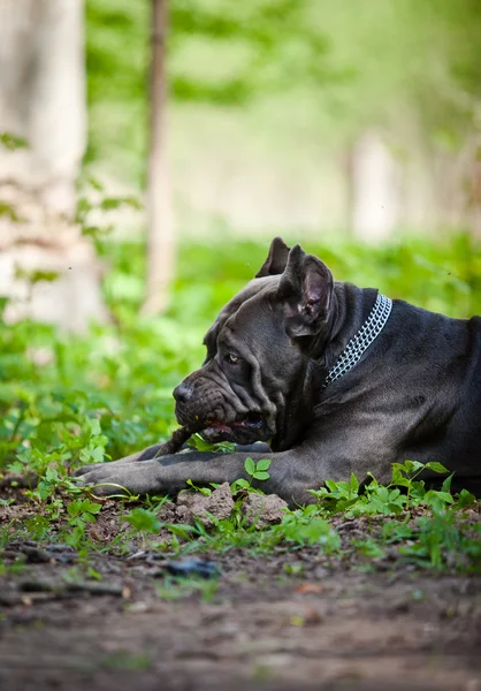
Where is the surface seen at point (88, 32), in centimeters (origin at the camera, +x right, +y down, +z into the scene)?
(-205, -421, 1198)

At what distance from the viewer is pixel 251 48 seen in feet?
41.2

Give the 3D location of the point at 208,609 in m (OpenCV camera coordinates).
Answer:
(-0.10, 0.84, 2.83)

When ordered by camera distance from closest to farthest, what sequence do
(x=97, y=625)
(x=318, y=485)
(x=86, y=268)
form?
1. (x=97, y=625)
2. (x=318, y=485)
3. (x=86, y=268)

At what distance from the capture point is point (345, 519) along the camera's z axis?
3854 mm

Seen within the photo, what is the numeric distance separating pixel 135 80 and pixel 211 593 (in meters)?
10.5

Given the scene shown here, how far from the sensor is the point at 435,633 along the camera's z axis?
2566 millimetres

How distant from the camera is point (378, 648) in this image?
96.7 inches

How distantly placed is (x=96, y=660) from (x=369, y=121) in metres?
21.8

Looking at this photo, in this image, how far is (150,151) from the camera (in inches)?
434

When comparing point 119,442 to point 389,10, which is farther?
point 389,10

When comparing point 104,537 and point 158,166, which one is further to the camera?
point 158,166

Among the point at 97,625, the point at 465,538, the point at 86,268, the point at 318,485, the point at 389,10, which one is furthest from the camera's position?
the point at 389,10

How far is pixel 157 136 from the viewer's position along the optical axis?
10.9m

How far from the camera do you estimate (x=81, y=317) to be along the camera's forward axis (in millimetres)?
9492

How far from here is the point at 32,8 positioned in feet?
30.3

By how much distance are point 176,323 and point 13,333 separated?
2153mm

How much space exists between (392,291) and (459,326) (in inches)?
270

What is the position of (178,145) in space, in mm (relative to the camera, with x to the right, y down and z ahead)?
(-2462, -7985, 35562)

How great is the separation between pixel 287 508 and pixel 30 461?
1.66m

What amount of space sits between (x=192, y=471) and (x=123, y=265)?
581 centimetres

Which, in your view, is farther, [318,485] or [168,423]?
[168,423]

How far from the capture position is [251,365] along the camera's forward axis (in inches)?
173
